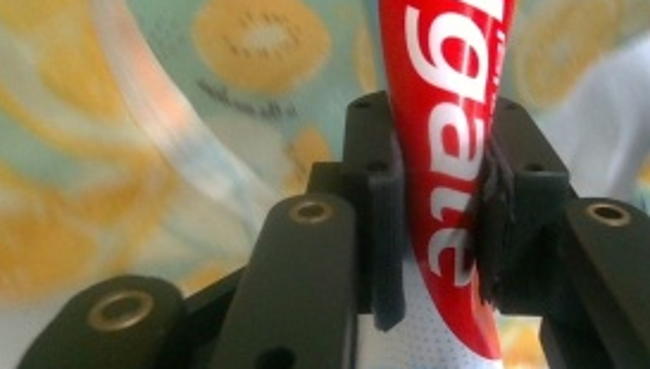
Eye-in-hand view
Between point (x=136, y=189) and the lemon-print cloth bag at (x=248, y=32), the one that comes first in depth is point (x=136, y=189).
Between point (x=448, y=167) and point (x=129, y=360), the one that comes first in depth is point (x=129, y=360).
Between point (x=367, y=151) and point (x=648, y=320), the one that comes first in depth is point (x=648, y=320).
